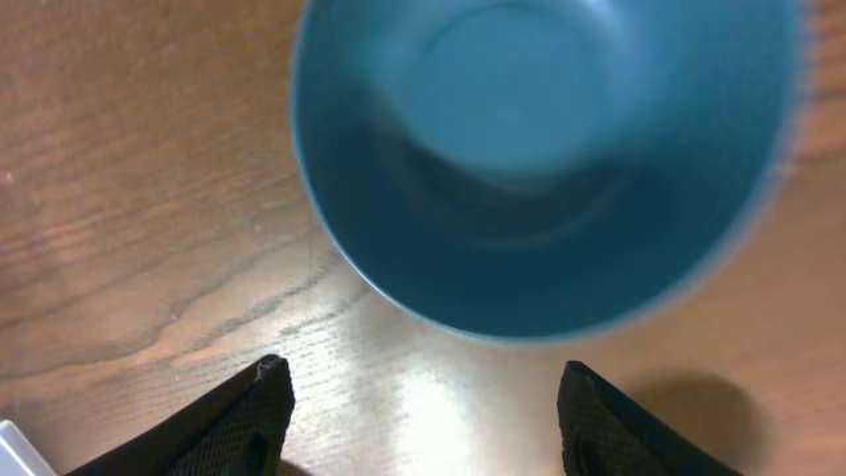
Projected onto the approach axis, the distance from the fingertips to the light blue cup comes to 13.4cm.
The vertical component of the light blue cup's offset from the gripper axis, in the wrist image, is 2.9cm up.
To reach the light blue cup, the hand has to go right.
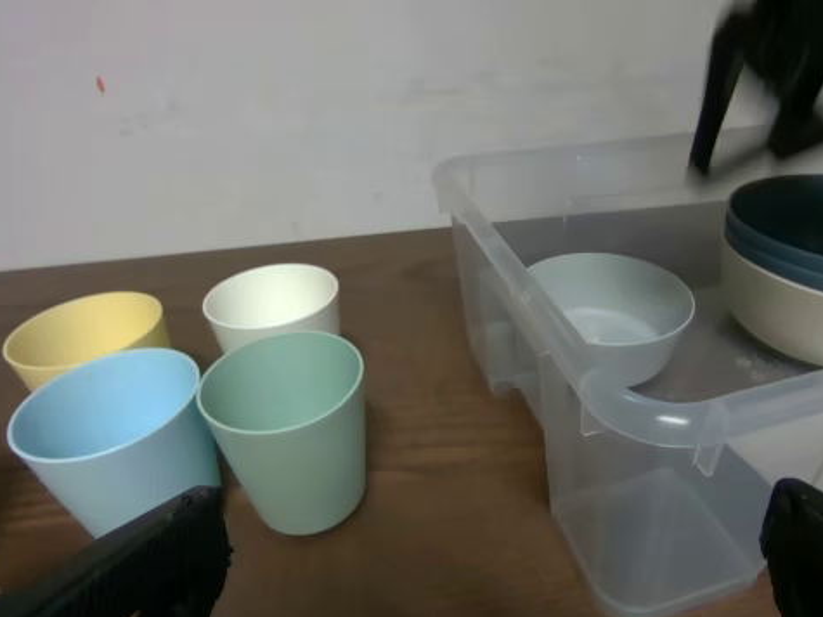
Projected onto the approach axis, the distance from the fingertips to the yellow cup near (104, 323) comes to 22.8cm.
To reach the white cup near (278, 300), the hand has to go left.
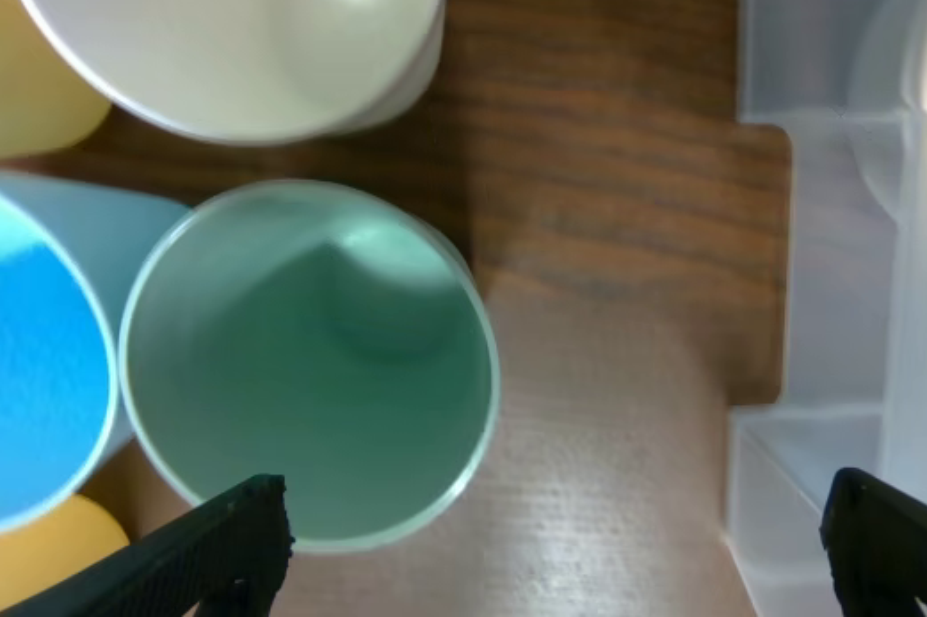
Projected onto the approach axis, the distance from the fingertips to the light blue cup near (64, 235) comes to 3.2cm.
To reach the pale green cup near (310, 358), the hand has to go left.
